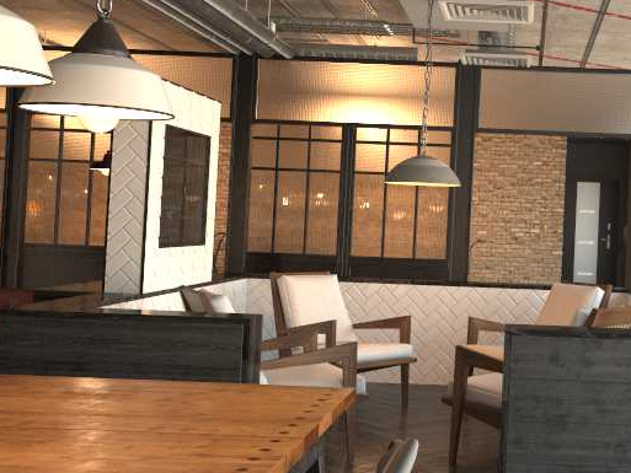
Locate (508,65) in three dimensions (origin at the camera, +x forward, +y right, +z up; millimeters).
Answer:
(8840, 1690, 1505)

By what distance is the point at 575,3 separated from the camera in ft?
25.7

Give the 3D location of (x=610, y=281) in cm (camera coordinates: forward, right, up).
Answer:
(1573, 466, -74)

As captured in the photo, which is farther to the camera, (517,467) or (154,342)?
(154,342)

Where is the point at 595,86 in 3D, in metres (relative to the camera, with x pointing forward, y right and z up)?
(8.72, 2.46, 1.32)

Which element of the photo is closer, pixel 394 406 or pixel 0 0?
pixel 394 406

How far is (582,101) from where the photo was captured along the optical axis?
28.7 feet

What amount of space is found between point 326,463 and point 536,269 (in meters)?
8.41

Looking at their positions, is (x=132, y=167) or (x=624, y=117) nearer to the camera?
(x=132, y=167)

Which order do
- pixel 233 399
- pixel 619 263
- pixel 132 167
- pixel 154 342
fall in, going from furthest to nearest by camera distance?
pixel 619 263 → pixel 132 167 → pixel 154 342 → pixel 233 399

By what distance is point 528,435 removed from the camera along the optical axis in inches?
187

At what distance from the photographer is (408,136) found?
10113 mm

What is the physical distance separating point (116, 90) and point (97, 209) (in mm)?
8351

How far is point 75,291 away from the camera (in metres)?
6.43

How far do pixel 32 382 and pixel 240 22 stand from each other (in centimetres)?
477

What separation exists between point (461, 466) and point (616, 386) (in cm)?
120

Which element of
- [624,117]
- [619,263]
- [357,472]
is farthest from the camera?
[619,263]

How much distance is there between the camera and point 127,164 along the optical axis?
6.36 meters

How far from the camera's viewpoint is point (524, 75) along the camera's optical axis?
8848 millimetres

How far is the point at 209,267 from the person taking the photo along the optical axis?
7.59 meters

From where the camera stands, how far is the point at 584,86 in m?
8.74

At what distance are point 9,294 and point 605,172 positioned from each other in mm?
9844

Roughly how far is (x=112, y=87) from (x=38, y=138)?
8.61 m
